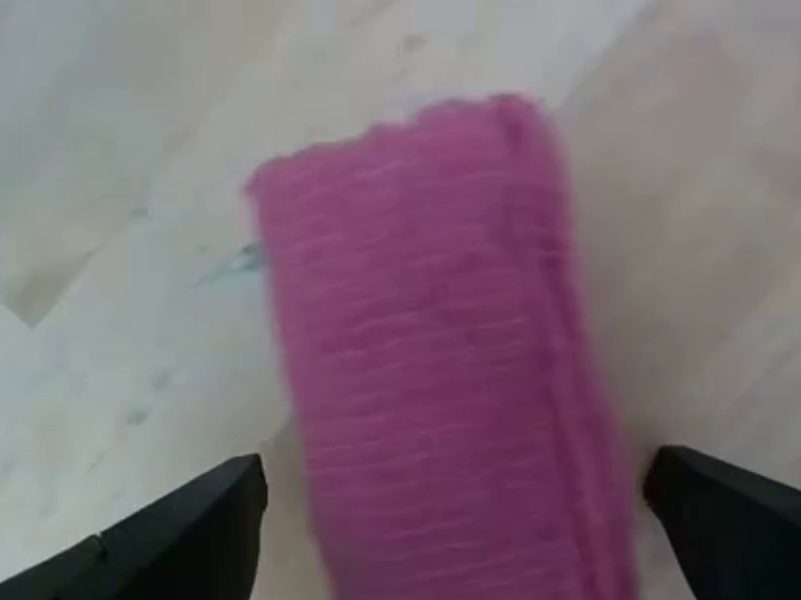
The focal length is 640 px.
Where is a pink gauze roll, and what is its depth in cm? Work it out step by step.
Pixel: (471, 480)
Opposite edges: (306, 456), (598, 394)
Size in the image = √((598 − 306)² + (456 − 394)²) = 299 px
Physical size ≈ 4.2 cm
Distance from the camera = focal length × physical size / size in the image = 640 × 4.2 / 299 = 9.0 cm
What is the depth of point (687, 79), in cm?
10.9
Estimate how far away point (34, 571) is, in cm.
6.6
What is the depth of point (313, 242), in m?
0.09
